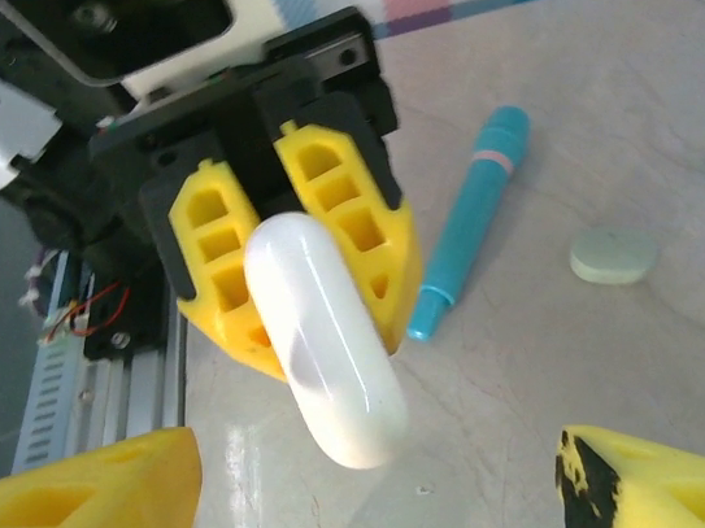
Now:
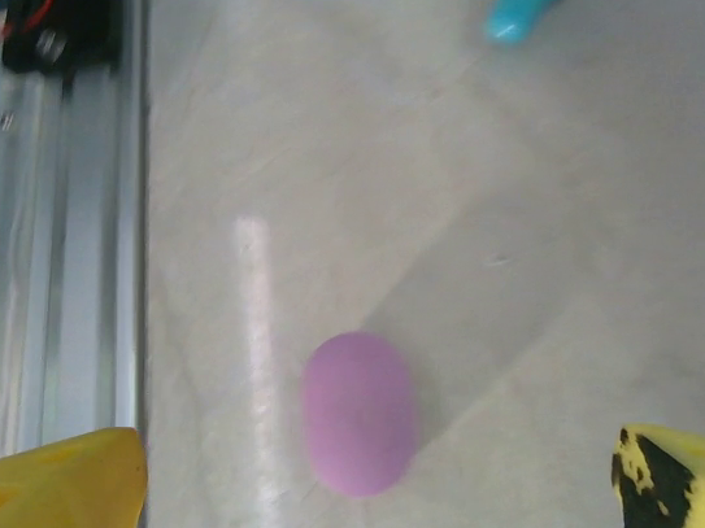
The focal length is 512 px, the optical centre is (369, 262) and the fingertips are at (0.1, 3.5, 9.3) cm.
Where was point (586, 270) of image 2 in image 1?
[478, 496]
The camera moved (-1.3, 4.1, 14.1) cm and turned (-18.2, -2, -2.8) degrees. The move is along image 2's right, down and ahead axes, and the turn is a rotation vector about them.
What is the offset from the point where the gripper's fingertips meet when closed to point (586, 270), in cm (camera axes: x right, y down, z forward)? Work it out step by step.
Same point in image 1: (478, 496)
Lens distortion: small
Without the rotation = (478, 496) rotated by (18.2, 2, 2.8) degrees = (480, 325)
Disparity in x = 480 - 586 = -106 px
Pixels from centre = 480 - 369 = 111 px
Depth = (focal length * move right - pixels from centre * move ahead) / disparity = (512 * (-1.3) - 111 * 14.1) / (-106) = (-665.6 - 1565.1) / (-106) = -2230.7 / (-106) = 21.0 cm
Right of the camera = (x - centre x) * depth / focal length = (586 - 369) * 21.0 / 512 = 8.9 cm
Down from the camera = (y - centre y) * depth / focal length = (270 - 262) * 21.0 / 512 = 0.3 cm
From the fingertips = (right, down, depth) - fingertips = (8.9, 0.3, 21.0) - (0.1, 3.5, 9.3) = (8.8, -3.2, 11.7) cm
Between the fingers? no
